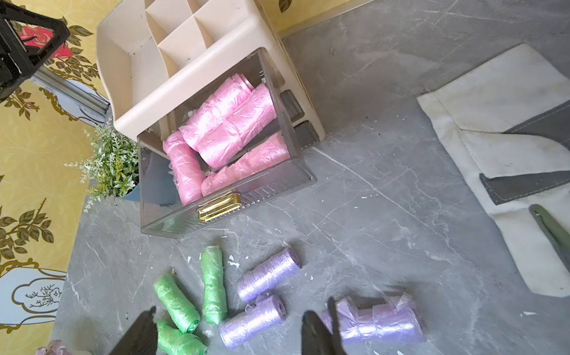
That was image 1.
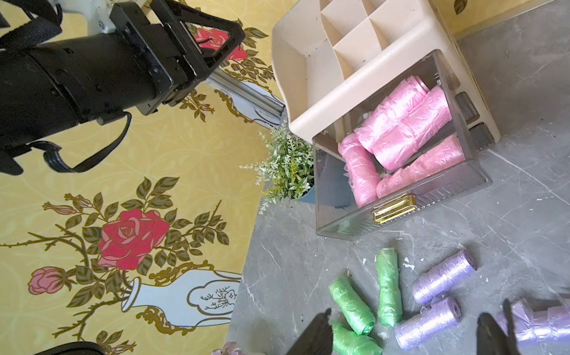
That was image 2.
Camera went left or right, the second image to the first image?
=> right
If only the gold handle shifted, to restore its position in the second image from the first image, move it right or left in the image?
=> right
